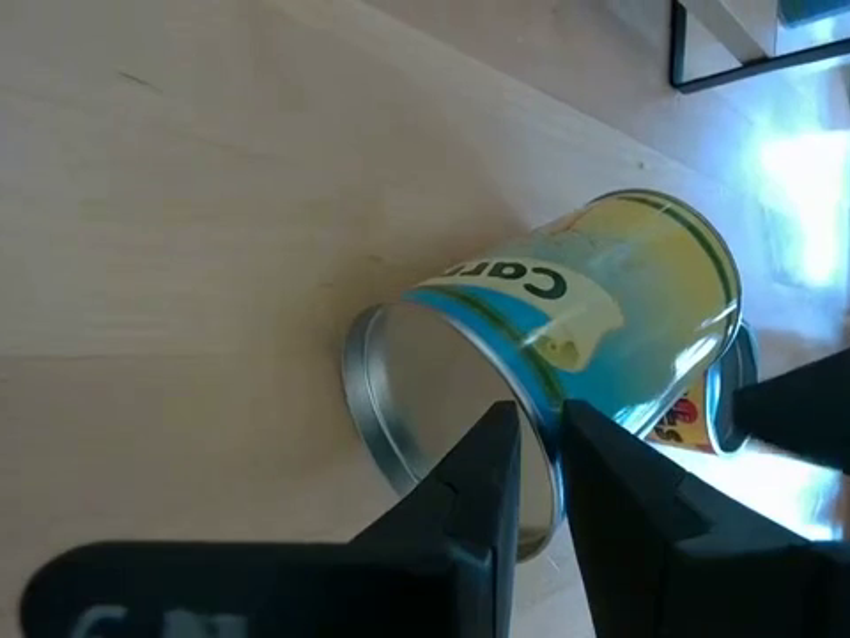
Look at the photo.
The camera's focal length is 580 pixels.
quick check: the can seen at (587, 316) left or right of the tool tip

right

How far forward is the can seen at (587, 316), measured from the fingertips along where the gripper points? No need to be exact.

about 2 cm

